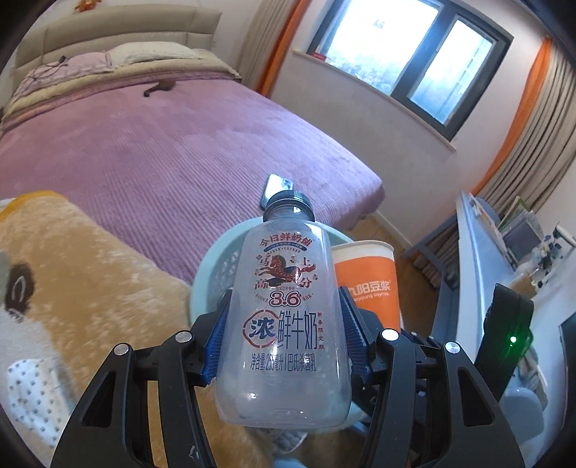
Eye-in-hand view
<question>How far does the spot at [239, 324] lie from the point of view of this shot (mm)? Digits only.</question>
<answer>92</answer>
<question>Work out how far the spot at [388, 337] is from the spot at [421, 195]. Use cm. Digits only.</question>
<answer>175</answer>
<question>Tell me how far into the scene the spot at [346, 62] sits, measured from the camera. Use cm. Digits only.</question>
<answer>145</answer>
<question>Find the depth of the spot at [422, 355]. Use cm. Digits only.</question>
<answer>7</answer>
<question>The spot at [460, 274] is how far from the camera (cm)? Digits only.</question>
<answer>57</answer>
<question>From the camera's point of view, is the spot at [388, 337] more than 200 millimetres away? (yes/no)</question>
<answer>no</answer>
